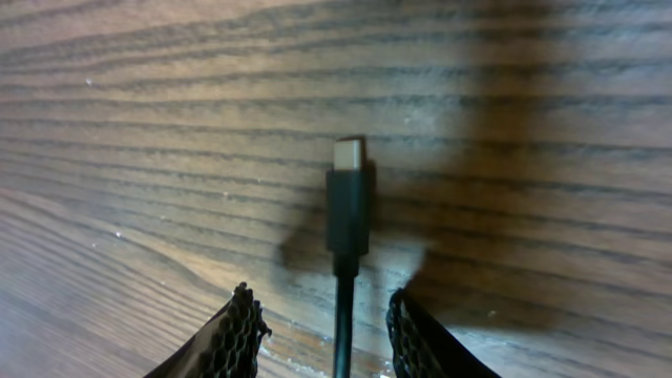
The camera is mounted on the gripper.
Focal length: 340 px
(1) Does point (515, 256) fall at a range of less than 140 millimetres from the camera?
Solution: Yes.
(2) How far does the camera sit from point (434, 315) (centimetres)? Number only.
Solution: 9.4
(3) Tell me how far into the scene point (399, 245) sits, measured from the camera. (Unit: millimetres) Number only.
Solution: 91
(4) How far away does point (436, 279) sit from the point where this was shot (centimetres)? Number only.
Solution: 9.0
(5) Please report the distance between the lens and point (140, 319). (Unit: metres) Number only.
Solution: 0.152
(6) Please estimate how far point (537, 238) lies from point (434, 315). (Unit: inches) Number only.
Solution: 1.4
